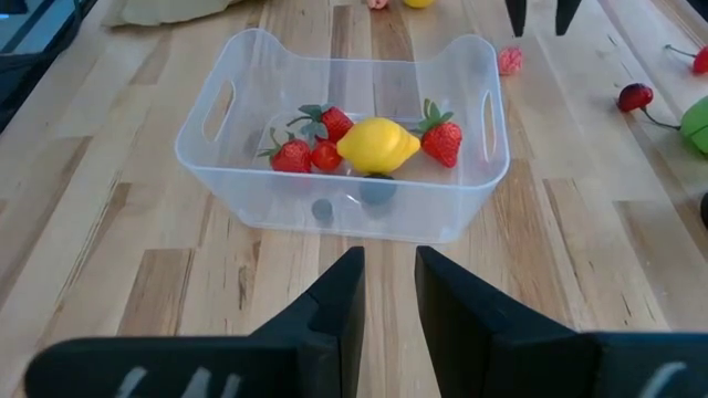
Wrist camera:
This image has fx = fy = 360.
- Of point column 352, row 219 and point column 578, row 54, which sits deeper in the scene? Use a full sentence.
- Of point column 352, row 219 and point column 578, row 54, the one with the larger depth is point column 578, row 54.
- From where the camera stands, is point column 570, row 212 or point column 600, row 72 closer? Use a full sentence.
- Of point column 570, row 212 and point column 600, row 72, the one in front from the camera's view is point column 570, row 212.
- In this picture, how far from the camera is point column 467, row 101? Use m. Use a full sentence.
- From where the picture was taken, point column 467, row 101 is about 0.315 m away.
- Estimate how far from the lens point column 691, row 259 is. Use m. Use a full sentence.
- Along the camera's viewing axis, point column 691, row 259 is 0.250 m out.
